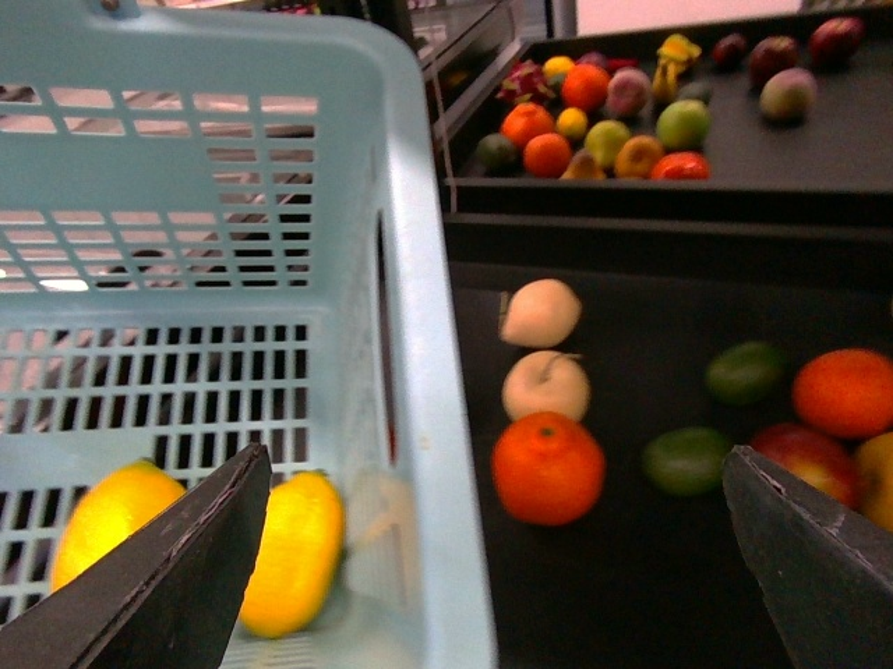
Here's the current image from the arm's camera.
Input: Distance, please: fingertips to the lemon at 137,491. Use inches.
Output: 10.3 inches
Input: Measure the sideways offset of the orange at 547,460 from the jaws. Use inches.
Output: right 3.0 inches
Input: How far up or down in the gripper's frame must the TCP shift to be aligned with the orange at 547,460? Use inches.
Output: down 9.9 inches
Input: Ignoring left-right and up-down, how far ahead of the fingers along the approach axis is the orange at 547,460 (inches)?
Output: 11.0 inches
